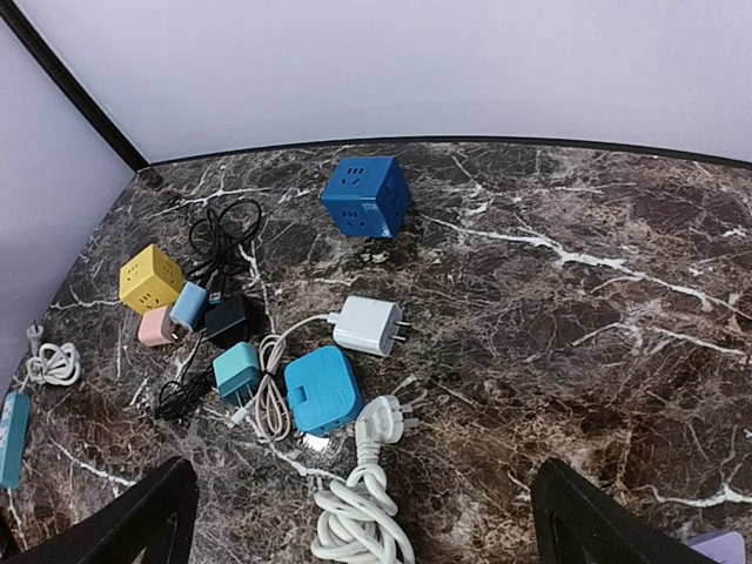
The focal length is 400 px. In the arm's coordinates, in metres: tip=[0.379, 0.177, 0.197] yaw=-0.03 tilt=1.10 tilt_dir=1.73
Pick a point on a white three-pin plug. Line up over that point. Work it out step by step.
White three-pin plug: pixel (384, 417)
Where the gripper would land: (461, 512)
Gap right in the picture ≈ -0.043 m
Gap up in the picture ≈ 0.067 m
Picture right, in the arm's axes = (cos(yaw), sin(yaw)) = (cos(-0.03), sin(-0.03)) = (1.000, -0.030)
Picture up, in the arm's axes = (-sin(yaw), cos(yaw)) = (0.030, 1.000)
Move = gap right × picture right + gap up × picture up = -0.043 × (1.000, -0.030) + 0.067 × (0.030, 1.000) = (-0.041, 0.068) m
Goal = tip + move = (0.379, 0.177) + (-0.041, 0.068) = (0.338, 0.245) m
Distance to move = √((-0.041)² + 0.068²) = 0.079 m
Lined up before the move (within 0.02 m)? 0.079 ≥ 0.02, so no
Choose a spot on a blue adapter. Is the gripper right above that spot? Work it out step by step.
Blue adapter: pixel (321, 390)
Where the gripper would land: (461, 512)
Gap right in the picture ≈ -0.098 m
Gap up in the picture ≈ 0.098 m
Picture right, in the arm's axes = (cos(yaw), sin(yaw)) = (cos(-0.03), sin(-0.03)) = (1.000, -0.030)
Picture up, in the arm's axes = (-sin(yaw), cos(yaw)) = (0.030, 1.000)
Move = gap right × picture right + gap up × picture up = -0.098 × (1.000, -0.030) + 0.098 × (0.030, 1.000) = (-0.095, 0.101) m
Goal = tip + move = (0.379, 0.177) + (-0.095, 0.101) = (0.284, 0.278) m
Distance to move = √((-0.095)² + 0.101²) = 0.139 m
Lined up (within 0.02 m)? 0.139 ≥ 0.02, so no
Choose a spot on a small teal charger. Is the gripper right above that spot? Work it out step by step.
Small teal charger: pixel (236, 373)
Where the gripper would land: (461, 512)
Gap right in the picture ≈ -0.178 m
Gap up in the picture ≈ 0.118 m
Picture right, in the arm's axes = (cos(yaw), sin(yaw)) = (cos(-0.03), sin(-0.03)) = (1.000, -0.030)
Picture up, in the arm's axes = (-sin(yaw), cos(yaw)) = (0.030, 1.000)
Move = gap right × picture right + gap up × picture up = -0.178 × (1.000, -0.030) + 0.118 × (0.030, 1.000) = (-0.174, 0.123) m
Goal = tip + move = (0.379, 0.177) + (-0.174, 0.123) = (0.205, 0.300) m
Distance to move = √((-0.174)² + 0.123²) = 0.213 m
Lined up (within 0.02 m)? 0.213 ≥ 0.02, so no
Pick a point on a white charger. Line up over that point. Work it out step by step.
White charger: pixel (368, 324)
Where the gripper would land: (461, 512)
Gap right in the picture ≈ -0.056 m
Gap up in the picture ≈ 0.144 m
Picture right, in the arm's axes = (cos(yaw), sin(yaw)) = (cos(-0.03), sin(-0.03)) = (1.000, -0.030)
Picture up, in the arm's axes = (-sin(yaw), cos(yaw)) = (0.030, 1.000)
Move = gap right × picture right + gap up × picture up = -0.056 × (1.000, -0.030) + 0.144 × (0.030, 1.000) = (-0.052, 0.146) m
Goal = tip + move = (0.379, 0.177) + (-0.052, 0.146) = (0.327, 0.323) m
Distance to move = √((-0.052)² + 0.146²) = 0.155 m
Lined up before the move (within 0.02 m)? 0.155 ≥ 0.02, so no
